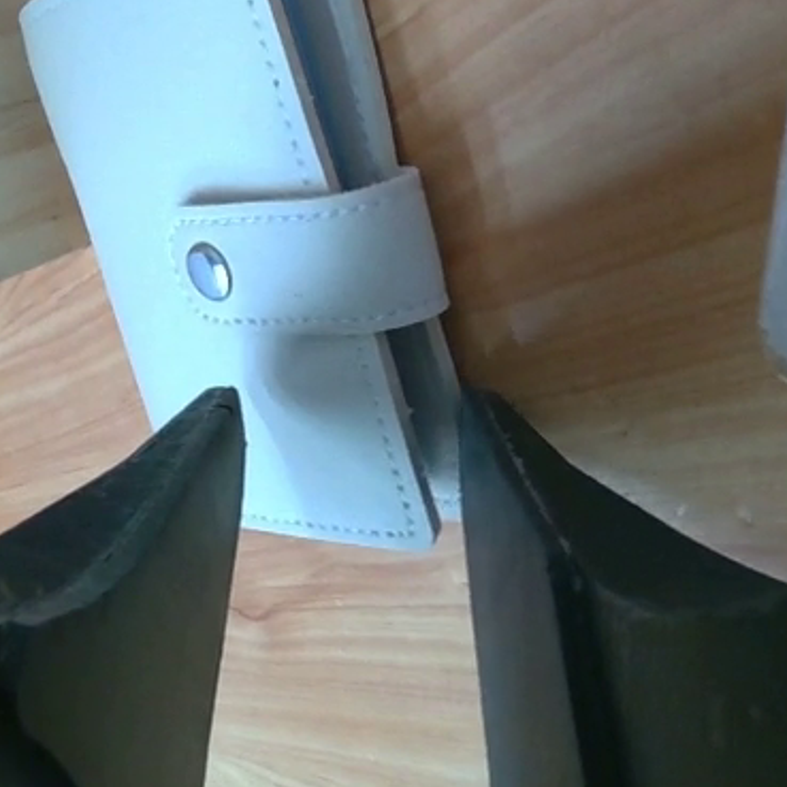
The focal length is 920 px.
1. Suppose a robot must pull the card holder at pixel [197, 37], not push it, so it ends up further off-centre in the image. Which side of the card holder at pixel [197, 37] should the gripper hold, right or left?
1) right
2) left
2) left
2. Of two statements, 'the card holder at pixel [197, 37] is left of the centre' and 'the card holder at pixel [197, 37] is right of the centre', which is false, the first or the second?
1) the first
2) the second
2) the second
